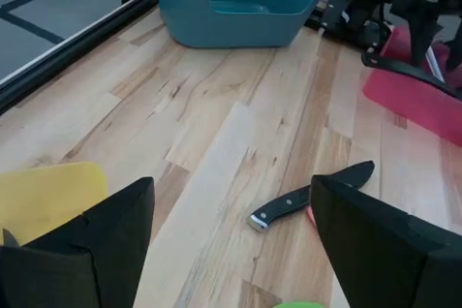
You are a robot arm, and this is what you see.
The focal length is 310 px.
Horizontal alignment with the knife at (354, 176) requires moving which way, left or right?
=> right
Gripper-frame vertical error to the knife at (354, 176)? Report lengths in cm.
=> down 12.5
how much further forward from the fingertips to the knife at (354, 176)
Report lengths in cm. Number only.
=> 25.4
